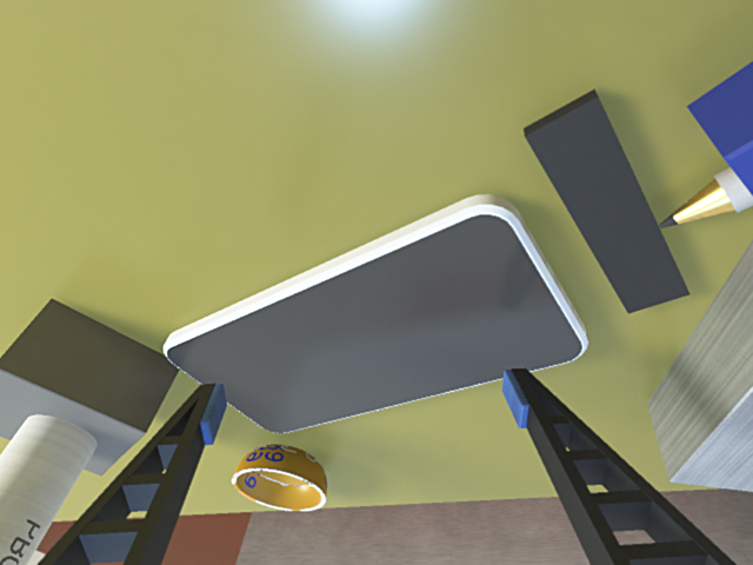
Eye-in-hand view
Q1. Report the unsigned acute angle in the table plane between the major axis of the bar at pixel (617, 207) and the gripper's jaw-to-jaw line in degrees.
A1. 53

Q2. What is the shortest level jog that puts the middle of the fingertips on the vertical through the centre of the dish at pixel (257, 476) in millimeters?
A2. 145

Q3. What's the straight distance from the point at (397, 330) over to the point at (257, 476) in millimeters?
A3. 165

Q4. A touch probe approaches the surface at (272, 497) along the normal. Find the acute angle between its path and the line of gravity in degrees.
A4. 83

